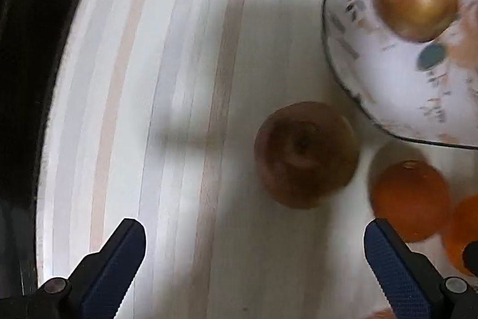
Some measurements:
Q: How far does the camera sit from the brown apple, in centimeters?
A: approx. 15.3 cm
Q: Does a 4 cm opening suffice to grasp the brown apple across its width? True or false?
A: false
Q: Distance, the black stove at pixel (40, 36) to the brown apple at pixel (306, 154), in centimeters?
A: approx. 24.7 cm
